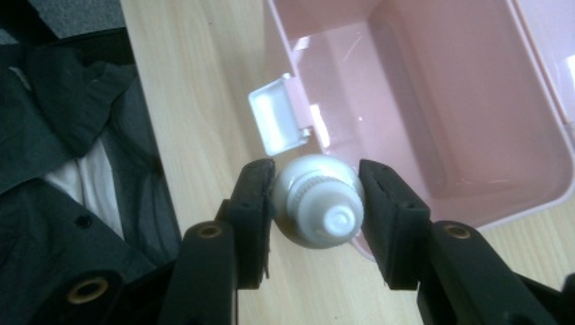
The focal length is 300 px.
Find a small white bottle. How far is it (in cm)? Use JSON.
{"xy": [318, 188], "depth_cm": 8.1}
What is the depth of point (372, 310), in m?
0.29
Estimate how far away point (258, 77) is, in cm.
30.5
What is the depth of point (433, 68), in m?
0.28
